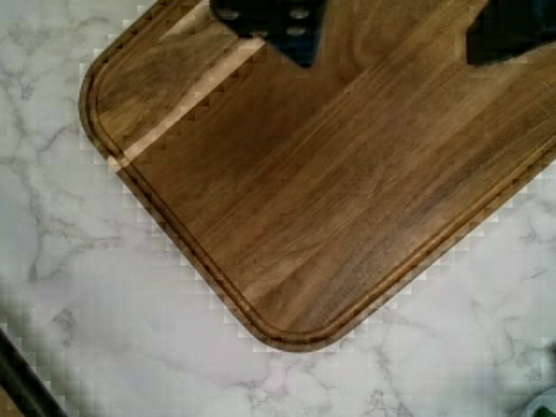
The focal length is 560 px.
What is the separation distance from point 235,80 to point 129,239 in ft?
0.533

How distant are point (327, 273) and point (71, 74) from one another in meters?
0.284

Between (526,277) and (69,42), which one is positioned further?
(69,42)

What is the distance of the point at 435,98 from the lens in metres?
0.444

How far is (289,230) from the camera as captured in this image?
44.9cm

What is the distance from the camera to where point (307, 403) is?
0.452 metres

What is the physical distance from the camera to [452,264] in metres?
0.447

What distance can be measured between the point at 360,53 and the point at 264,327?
23.5 centimetres

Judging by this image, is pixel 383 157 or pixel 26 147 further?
pixel 26 147

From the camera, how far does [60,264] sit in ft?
1.589

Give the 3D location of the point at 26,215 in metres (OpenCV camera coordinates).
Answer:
(-0.220, 0.006, 0.491)

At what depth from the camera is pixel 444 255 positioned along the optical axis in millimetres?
448

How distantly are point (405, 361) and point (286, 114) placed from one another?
22.1cm

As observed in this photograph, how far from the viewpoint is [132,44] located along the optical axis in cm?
48.1

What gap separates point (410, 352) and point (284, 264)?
0.404ft

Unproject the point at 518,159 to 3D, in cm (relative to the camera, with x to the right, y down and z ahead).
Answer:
(19.0, -3.8, 43.7)

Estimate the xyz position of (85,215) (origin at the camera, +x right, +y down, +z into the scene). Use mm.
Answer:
(-166, 6, 484)

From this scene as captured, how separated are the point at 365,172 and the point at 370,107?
5.3 cm

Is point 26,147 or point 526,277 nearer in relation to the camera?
point 526,277

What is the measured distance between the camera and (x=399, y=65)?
44.8 centimetres

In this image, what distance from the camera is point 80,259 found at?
482mm
